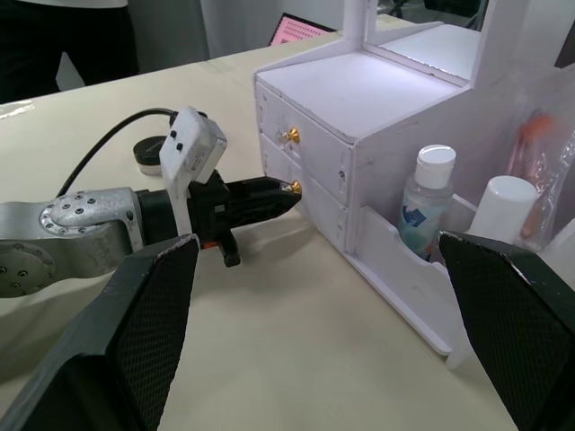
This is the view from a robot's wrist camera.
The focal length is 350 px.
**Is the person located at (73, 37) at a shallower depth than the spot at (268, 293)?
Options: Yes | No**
No

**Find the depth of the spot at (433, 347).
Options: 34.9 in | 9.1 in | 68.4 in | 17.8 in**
9.1 in

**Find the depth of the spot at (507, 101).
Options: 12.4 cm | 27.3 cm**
27.3 cm

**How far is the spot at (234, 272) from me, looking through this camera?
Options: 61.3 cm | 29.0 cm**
29.0 cm

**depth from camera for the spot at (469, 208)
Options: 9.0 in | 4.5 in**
9.0 in

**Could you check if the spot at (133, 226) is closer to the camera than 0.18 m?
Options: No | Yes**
No

